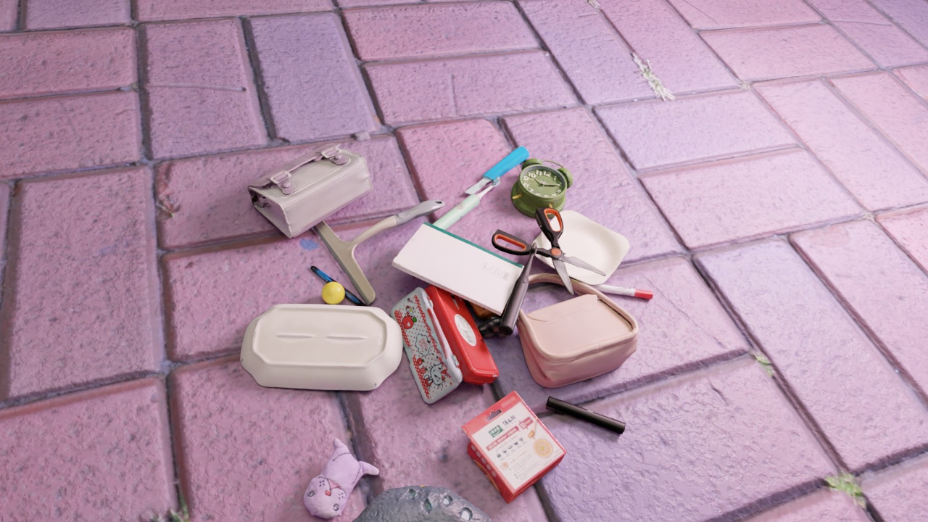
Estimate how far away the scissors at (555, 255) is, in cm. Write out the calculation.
Edge pixels: (492, 237), (605, 274)
Real span across the view ~ 22.6 cm
Apparent span = sqrt((605 - 492)**2 + (274 - 237)**2) = 119 px
Focal length ~ 670 px
Depth = focal length * real span / apparent span = 670 * 22.6 / 119 = 127.2 cm
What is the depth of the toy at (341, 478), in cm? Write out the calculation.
Edge pixels: (355, 457), (312, 515)
Real span across the view ~ 10.3 cm
Apparent span = sqrt((355 - 312)**2 + (515 - 457)**2) = 72 px
Depth = focal length * real span / apparent span = 670 * 10.3 / 72 = 95.8 cm
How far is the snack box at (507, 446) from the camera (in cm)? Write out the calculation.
Edge pixels: (485, 409), (540, 478)
Real span across the view ~ 13.6 cm
Apparent span = sqrt((540 - 485)**2 + (478 - 409)**2) = 88 px
Depth = focal length * real span / apparent span = 670 * 13.6 / 88 = 103.5 cm
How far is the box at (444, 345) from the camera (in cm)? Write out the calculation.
Edge pixels: (418, 287), (456, 387)
Real span across the view ~ 18.4 cm
Apparent span = sqrt((456 - 418)**2 + (387 - 287)**2) = 107 px
Depth = focal length * real span / apparent span = 670 * 18.4 / 107 = 115.2 cm
